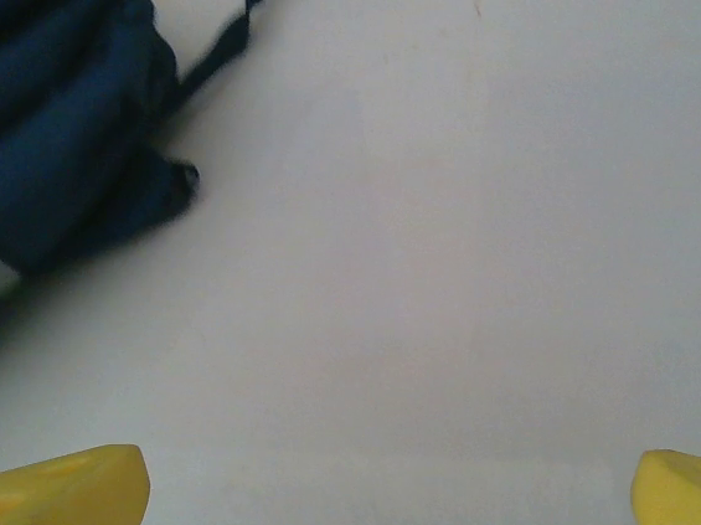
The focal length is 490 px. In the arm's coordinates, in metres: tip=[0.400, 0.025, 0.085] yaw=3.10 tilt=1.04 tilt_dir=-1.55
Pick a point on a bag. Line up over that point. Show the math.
Bag: at (62, 137)
Spot straight below the gripper: (406, 521)
Offset right in the image ≈ -0.119 m
Offset up in the image ≈ 0.119 m
Image right, in the arm's axes = (cos(yaw), sin(yaw)) = (cos(3.10), sin(3.10)) = (-0.999, 0.042)
Image up, in the arm's axes = (-sin(yaw), cos(yaw)) = (-0.042, -0.999)
Move = offset right · image right + offset up · image up = -0.119 · (-0.999, 0.042) + 0.119 · (-0.042, -0.999) = (0.114, -0.124) m
New position = tip + move = (0.400, 0.025) + (0.114, -0.124) = (0.514, -0.099) m
Length of the move = √(0.114² + (-0.124)²) = 0.168 m
Lined up before the move (within 0.02 m)? 0.168 ≥ 0.02, so no
